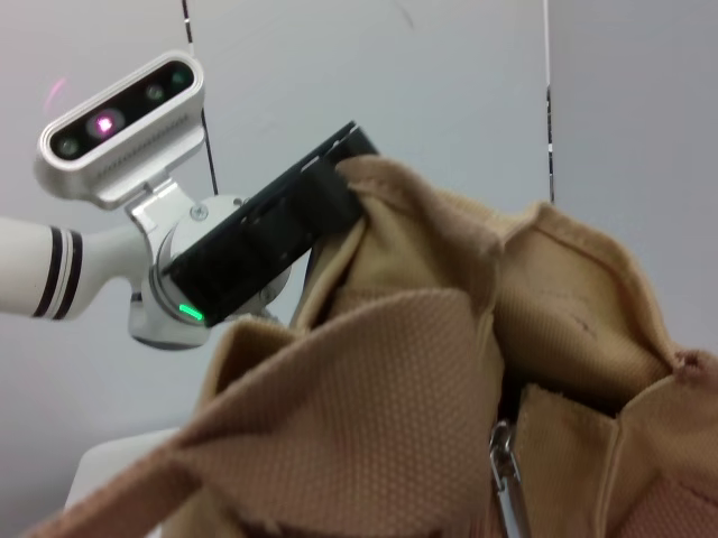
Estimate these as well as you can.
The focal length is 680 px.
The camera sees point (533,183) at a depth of 32.3 inches.
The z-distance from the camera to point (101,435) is 30.4 inches.
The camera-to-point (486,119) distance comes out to 31.1 inches.
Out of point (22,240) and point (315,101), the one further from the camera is point (315,101).
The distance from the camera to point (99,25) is 27.0 inches.
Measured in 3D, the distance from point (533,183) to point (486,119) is 3.9 inches.
